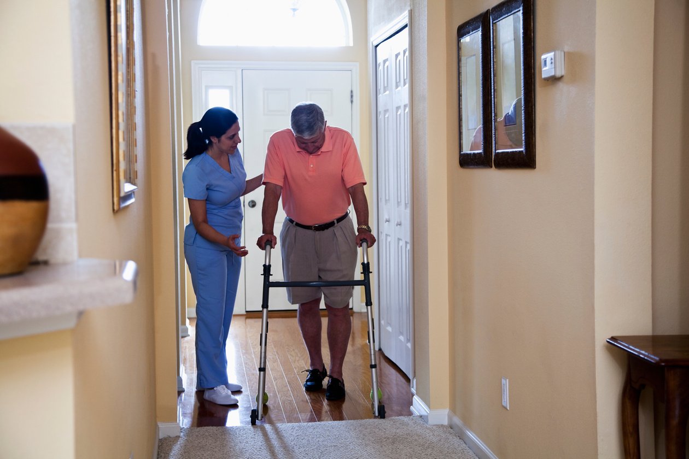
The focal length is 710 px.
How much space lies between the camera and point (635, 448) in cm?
200

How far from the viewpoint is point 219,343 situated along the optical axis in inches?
152

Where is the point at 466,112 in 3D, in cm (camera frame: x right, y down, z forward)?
(52, -50, 305)

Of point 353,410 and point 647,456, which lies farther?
point 353,410

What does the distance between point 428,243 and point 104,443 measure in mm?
2067

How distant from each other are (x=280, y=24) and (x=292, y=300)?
9.96ft

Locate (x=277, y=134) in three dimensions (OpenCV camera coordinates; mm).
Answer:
(-348, -493, 3717)

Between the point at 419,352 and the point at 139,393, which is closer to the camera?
the point at 139,393

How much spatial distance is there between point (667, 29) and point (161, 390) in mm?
2540

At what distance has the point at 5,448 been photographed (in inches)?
44.7

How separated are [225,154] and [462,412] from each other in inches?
69.8

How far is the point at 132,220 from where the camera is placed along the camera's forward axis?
7.36 feet

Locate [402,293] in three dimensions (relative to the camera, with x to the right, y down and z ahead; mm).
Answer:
(351, 387, 4348)

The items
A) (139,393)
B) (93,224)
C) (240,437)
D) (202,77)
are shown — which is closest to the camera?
(93,224)

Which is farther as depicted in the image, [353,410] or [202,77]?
[202,77]

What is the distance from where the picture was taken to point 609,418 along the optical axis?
6.81 feet

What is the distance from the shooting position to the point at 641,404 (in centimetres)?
210

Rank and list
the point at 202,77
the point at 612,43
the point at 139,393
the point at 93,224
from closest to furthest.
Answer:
the point at 93,224
the point at 612,43
the point at 139,393
the point at 202,77

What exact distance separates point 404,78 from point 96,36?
2.82 meters

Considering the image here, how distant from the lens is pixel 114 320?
175 cm

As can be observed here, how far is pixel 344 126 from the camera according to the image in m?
6.12

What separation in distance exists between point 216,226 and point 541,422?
200 cm

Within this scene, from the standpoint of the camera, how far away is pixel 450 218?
332 centimetres
